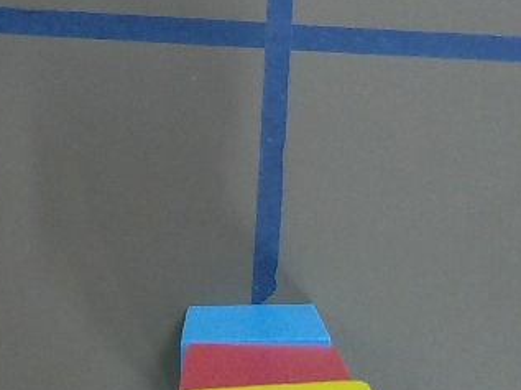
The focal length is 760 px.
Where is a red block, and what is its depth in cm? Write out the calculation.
Position in the image: (211, 366)
Edges: (183, 368), (340, 356)
Apparent span = √((340 - 183)² + (368 - 356)²) = 157 px
Physical span ≈ 4.9 cm
Depth = focal length · physical span / apparent span = 760 · 4.9 / 157 = 23.7 cm
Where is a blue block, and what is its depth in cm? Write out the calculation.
Position in the image: (285, 325)
Edges: (183, 333), (321, 319)
Apparent span = √((321 - 183)² + (333 - 319)²) = 139 px
Physical span ≈ 5.1 cm
Depth = focal length · physical span / apparent span = 760 · 5.1 / 139 = 27.9 cm
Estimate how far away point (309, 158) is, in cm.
29.8
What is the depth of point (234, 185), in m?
0.297
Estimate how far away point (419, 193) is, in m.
0.301
